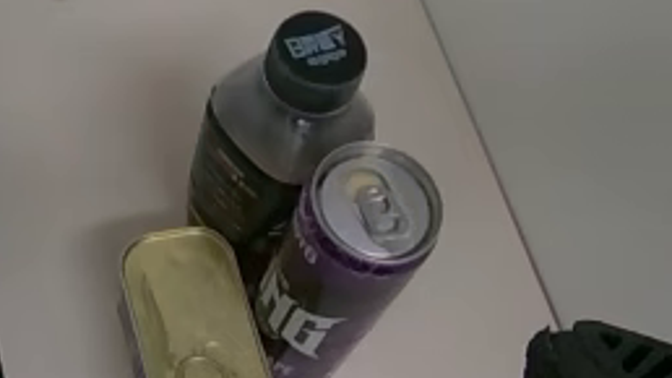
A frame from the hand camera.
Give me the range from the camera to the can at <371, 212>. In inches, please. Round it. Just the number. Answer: 16
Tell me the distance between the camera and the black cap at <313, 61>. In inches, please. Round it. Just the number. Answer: 16
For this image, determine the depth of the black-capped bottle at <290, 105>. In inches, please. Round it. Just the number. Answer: 17
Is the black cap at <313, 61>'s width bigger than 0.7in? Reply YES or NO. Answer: YES
